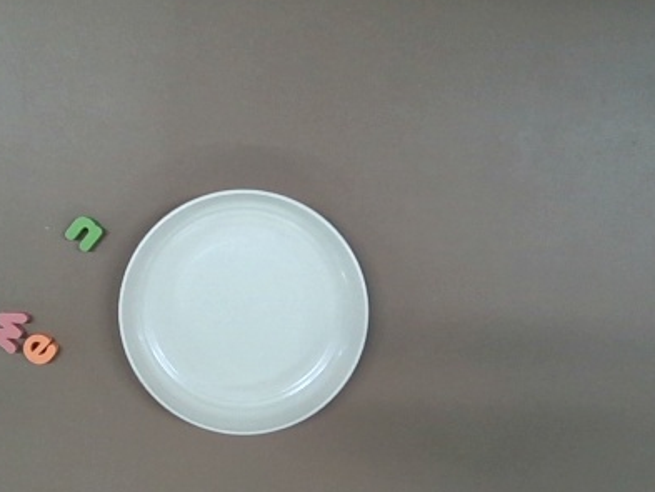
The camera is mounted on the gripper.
**Question:** What's the camera's distance to the spot at pixel (x=349, y=139)?
A) 52.9 cm
B) 112.0 cm
**Answer:** A

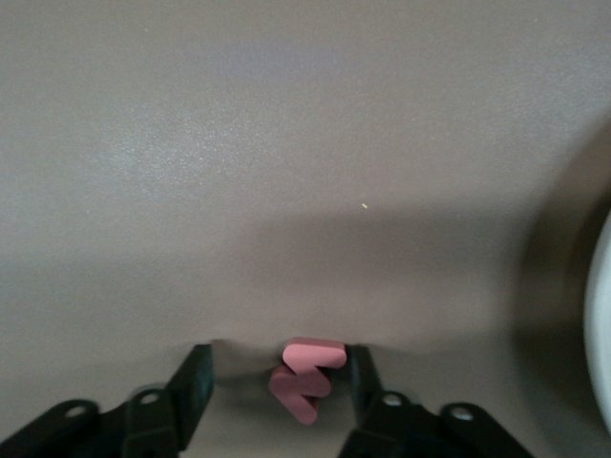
**Question:** What's the camera's distance to the spot at pixel (x=468, y=20)?
A) 4.4 cm
B) 14.0 cm
C) 2.5 cm
D) 7.9 cm
**Answer:** B

